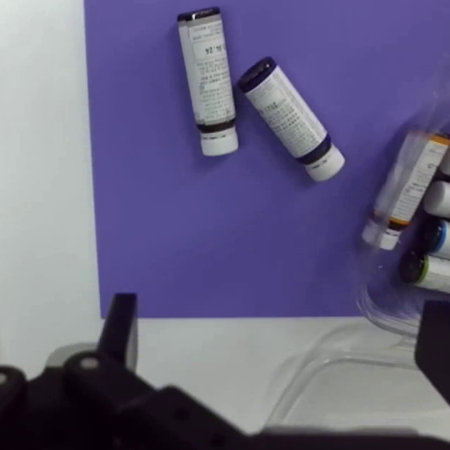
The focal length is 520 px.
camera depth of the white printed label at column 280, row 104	297 mm
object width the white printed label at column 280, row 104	24 mm
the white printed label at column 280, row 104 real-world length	49 mm
